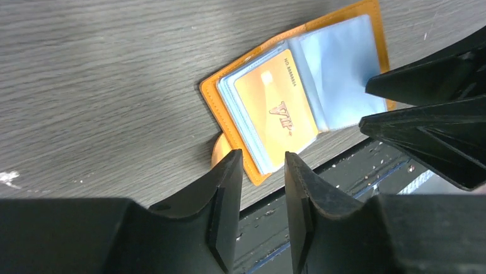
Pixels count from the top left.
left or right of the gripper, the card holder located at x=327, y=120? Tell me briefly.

Hmm, right.

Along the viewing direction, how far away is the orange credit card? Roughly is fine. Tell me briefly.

Depth: 8 inches.

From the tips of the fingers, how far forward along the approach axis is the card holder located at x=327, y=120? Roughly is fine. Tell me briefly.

About 3 inches, forward only.

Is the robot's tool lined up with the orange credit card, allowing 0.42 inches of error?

No.

